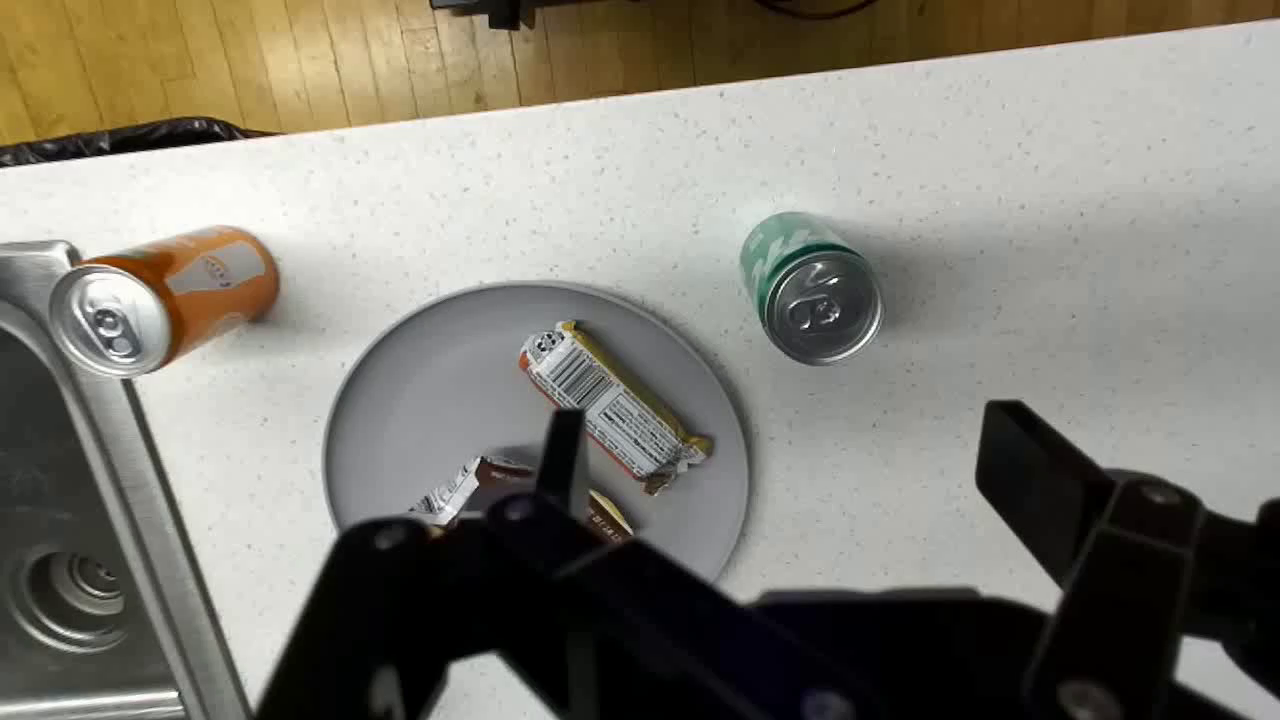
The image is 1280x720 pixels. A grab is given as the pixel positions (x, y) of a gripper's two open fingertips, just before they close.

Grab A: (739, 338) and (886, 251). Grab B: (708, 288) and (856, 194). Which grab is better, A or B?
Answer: A

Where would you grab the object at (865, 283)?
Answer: [[749, 342], [872, 237]]

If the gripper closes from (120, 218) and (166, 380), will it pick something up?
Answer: Yes

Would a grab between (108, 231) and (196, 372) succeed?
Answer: Yes

